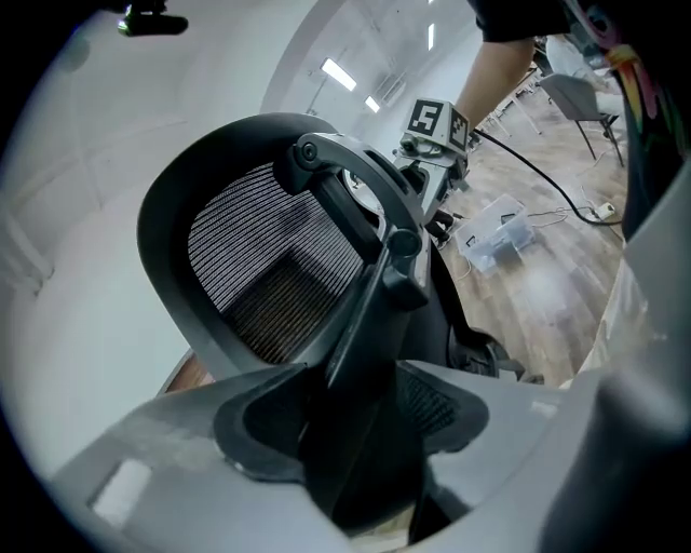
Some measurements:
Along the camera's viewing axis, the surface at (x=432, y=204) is 217 mm out.
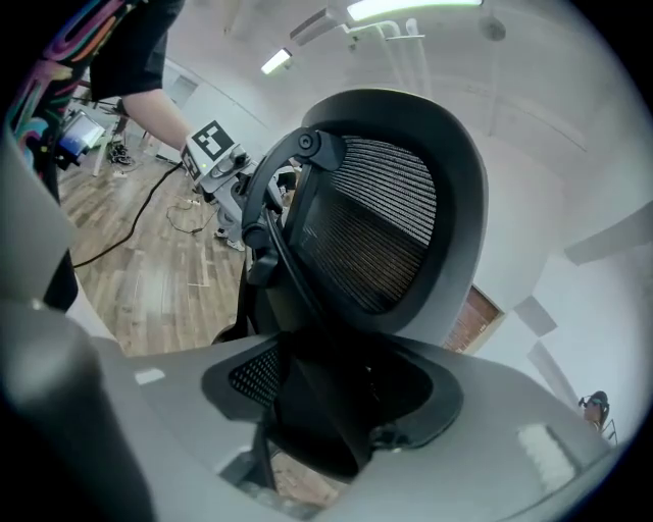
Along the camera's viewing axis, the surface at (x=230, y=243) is 1753 mm out.
